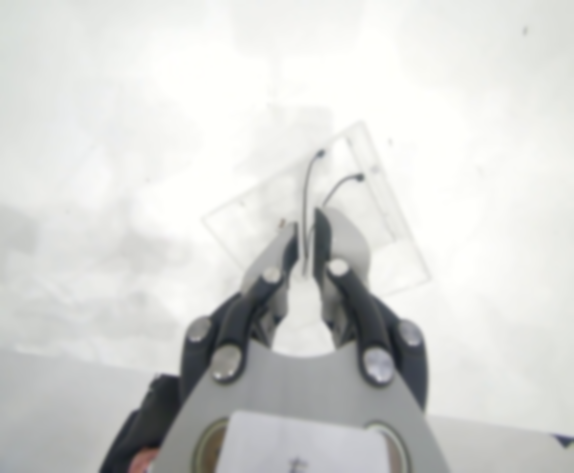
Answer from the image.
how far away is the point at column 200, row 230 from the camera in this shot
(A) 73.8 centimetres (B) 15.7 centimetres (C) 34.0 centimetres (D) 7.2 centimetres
B
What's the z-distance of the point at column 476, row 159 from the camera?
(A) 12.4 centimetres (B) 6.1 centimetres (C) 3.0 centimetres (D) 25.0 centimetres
A
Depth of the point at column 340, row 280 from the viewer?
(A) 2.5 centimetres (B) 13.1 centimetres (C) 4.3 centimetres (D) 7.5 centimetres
D
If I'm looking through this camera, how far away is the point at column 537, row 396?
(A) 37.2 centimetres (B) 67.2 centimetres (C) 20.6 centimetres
C
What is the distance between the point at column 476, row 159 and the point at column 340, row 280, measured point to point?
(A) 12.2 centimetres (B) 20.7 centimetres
A
